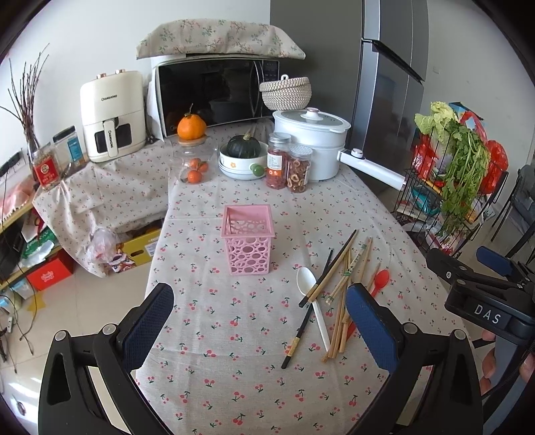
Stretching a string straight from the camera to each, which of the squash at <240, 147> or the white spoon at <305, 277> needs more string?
the squash
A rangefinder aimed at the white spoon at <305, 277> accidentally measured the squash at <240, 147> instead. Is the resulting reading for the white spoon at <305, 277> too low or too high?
too high
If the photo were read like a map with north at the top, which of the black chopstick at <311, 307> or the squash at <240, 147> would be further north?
the squash
